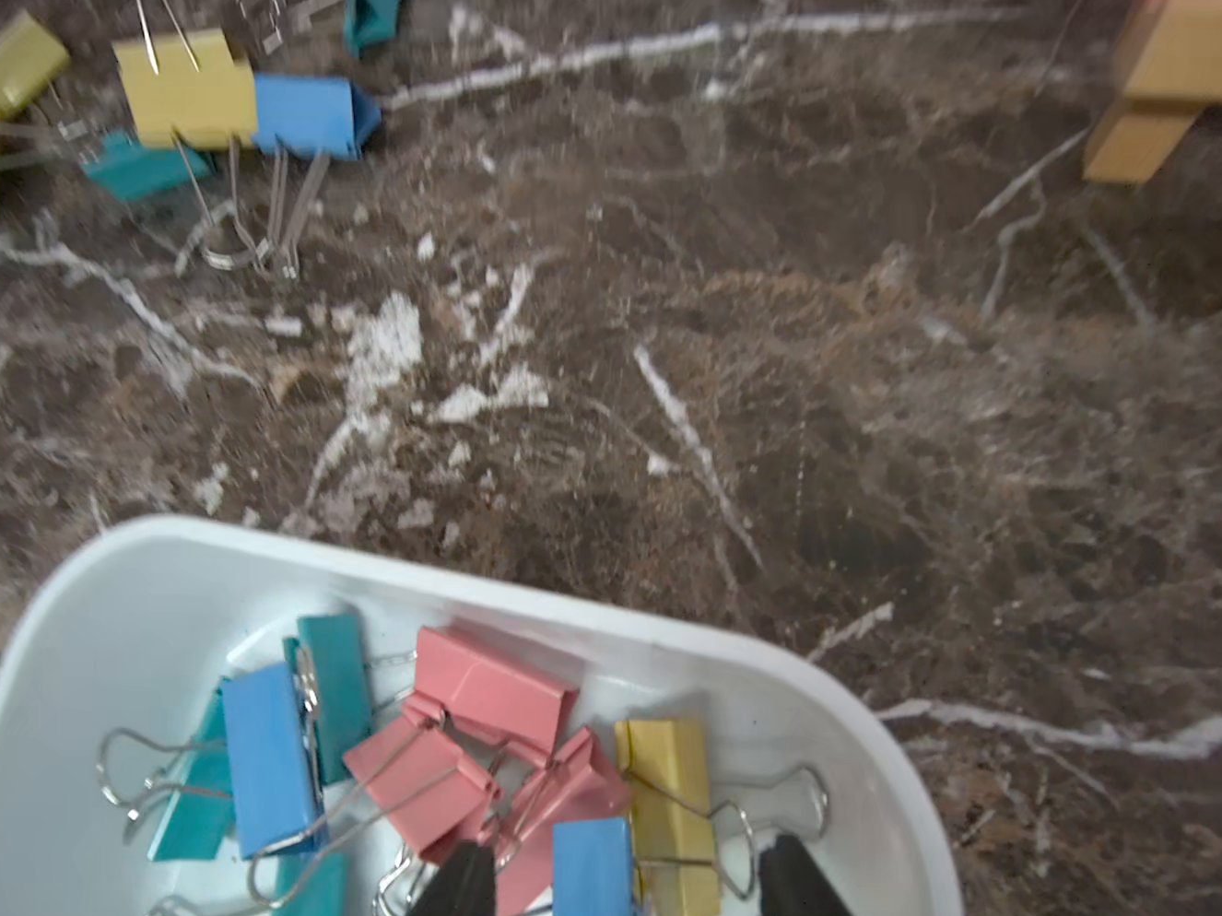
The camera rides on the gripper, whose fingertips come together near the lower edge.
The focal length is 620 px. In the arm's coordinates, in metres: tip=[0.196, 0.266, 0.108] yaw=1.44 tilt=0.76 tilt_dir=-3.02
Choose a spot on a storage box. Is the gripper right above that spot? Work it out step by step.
Storage box: at (55, 783)
Going straight down, the gripper lands at: (685, 804)
Error right in the picture ≈ -0.181 m
Error up in the picture ≈ 0.001 m
Picture right, in the arm's axes = (cos(yaw), sin(yaw)) = (cos(1.44), sin(1.44)) = (0.130, 0.991)
Picture up, in the arm's axes = (-sin(yaw), cos(yaw)) = (-0.991, 0.130)
Move = error right × picture right + error up × picture up = -0.181 × (0.130, 0.991) + 0.001 × (-0.991, 0.130) = (-0.025, -0.179) m
New position = tip + move = (0.196, 0.266) + (-0.025, -0.179) = (0.171, 0.087) m
Distance to move = √((-0.025)² + (-0.179)²) = 0.181 m
Lined up (within 0.02 m)? 0.181 ≥ 0.02, so no
